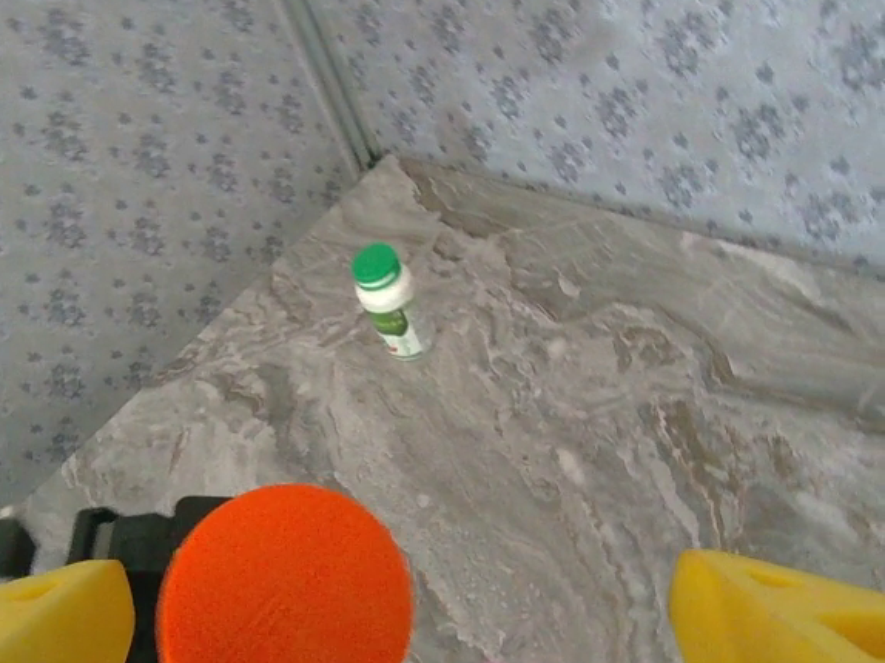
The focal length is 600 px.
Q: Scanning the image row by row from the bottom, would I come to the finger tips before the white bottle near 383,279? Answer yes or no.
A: Yes.
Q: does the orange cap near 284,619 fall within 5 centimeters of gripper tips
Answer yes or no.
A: Yes.
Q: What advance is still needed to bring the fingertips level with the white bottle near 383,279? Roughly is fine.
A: The white bottle near 383,279: 40 centimeters.
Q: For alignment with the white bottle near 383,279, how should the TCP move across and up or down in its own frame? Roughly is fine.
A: Shift 1 centimeter to the left and 8 centimeters down.
